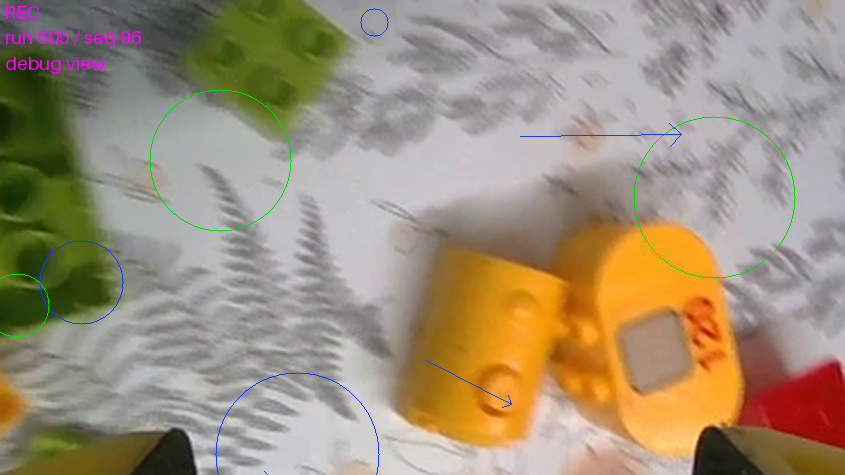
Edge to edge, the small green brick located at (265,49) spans 3 cm.
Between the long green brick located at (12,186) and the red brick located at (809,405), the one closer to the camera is the long green brick.
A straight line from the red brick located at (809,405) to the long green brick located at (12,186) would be 23 cm long.
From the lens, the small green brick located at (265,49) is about 22 cm away.
